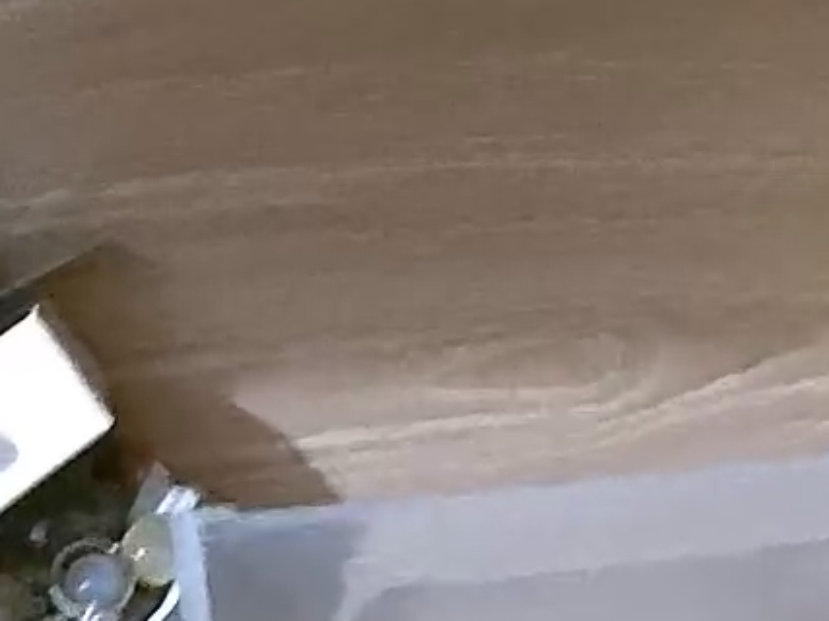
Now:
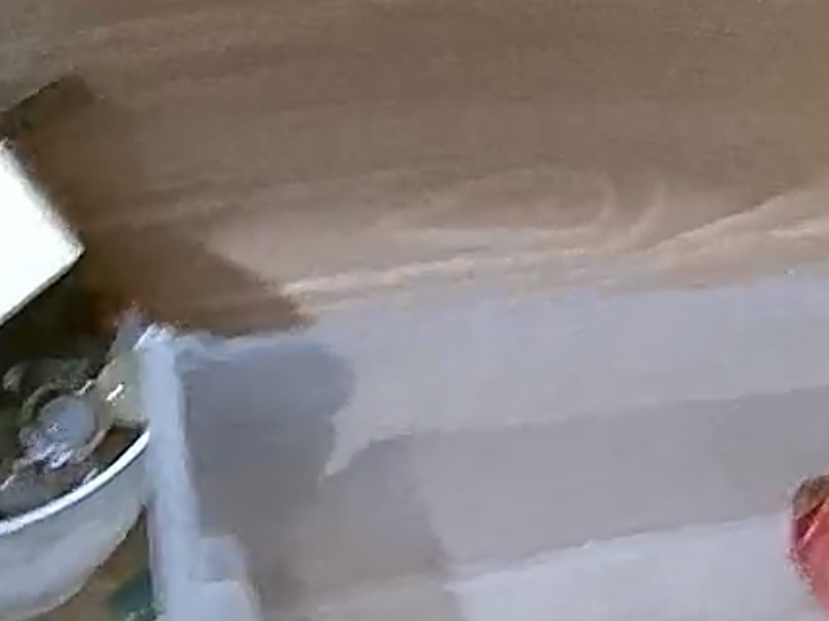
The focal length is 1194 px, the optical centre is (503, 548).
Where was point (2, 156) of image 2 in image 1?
[38, 322]
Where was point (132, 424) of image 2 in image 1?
[158, 584]
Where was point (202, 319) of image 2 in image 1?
[223, 476]
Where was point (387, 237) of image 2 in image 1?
[400, 393]
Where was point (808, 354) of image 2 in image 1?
[806, 524]
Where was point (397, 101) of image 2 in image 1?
[414, 263]
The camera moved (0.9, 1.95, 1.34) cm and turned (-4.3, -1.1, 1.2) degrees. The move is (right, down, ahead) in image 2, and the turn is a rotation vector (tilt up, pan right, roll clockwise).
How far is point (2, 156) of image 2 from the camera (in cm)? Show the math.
Same point in image 1: (38, 322)
Lens distortion: too large to triangulate
Depth by eye ~ 24.0 cm
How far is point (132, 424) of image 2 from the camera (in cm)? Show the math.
Same point in image 1: (158, 584)
Lens distortion: too large to triangulate
Depth by eye ~ 28.1 cm
